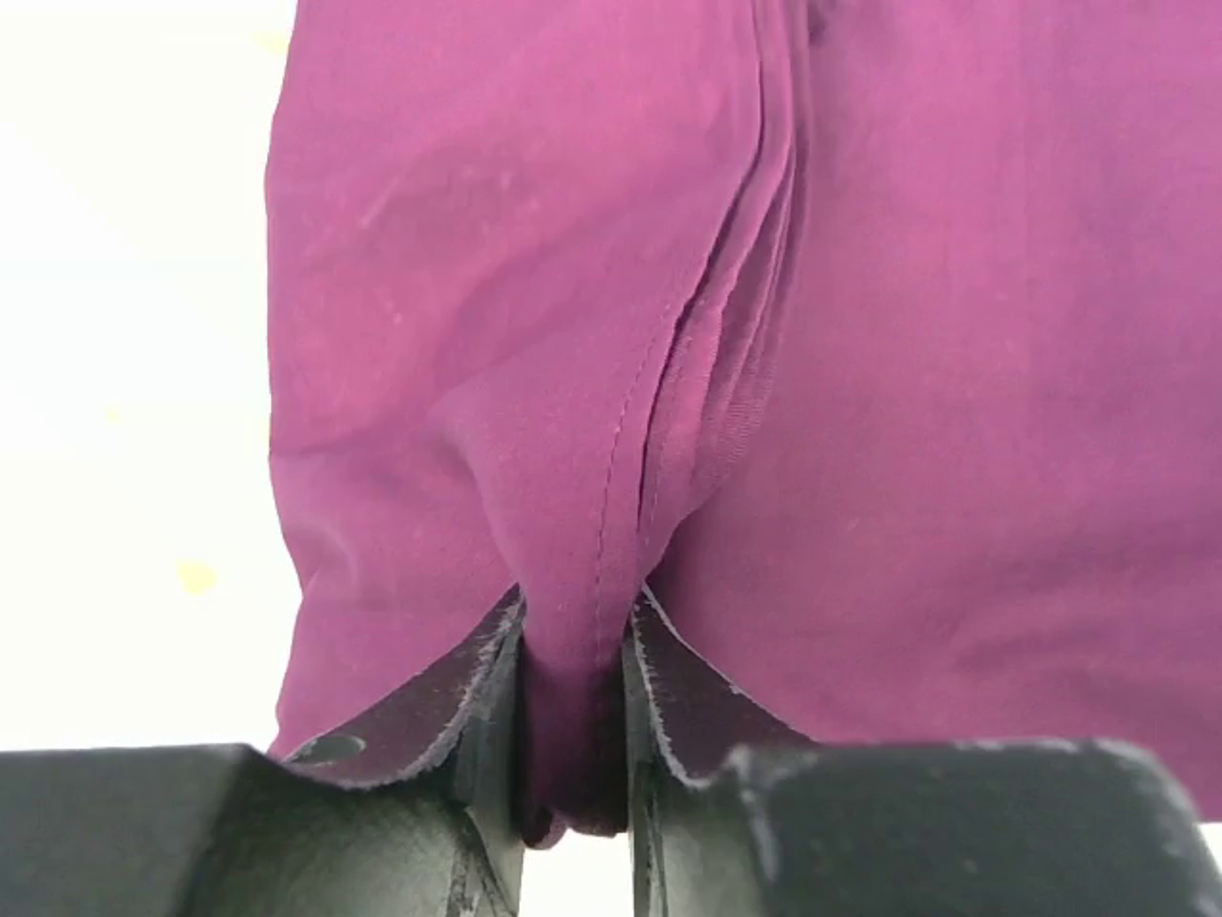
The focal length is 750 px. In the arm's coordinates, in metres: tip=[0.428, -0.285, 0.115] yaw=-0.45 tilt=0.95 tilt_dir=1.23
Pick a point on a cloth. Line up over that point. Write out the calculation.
Cloth: pixel (799, 314)
Where the gripper would land: (582, 587)
Gap right in the image ≈ 0.050 m
Gap up in the image ≈ 0.072 m
Image right, in the arm's axes = (cos(yaw), sin(yaw)) = (cos(-0.45), sin(-0.45)) = (0.900, -0.435)
Image up, in the arm's axes = (-sin(yaw), cos(yaw)) = (0.435, 0.900)
Move = gap right × image right + gap up × image up = 0.050 × (0.900, -0.435) + 0.072 × (0.435, 0.900) = (0.076, 0.043) m
New position = tip + move = (0.428, -0.285) + (0.076, 0.043) = (0.504, -0.242) m
Distance to move = √(0.076² + 0.043²) = 0.087 m
Lined up before moving (within 0.02 m)? 0.087 ≥ 0.02, so no
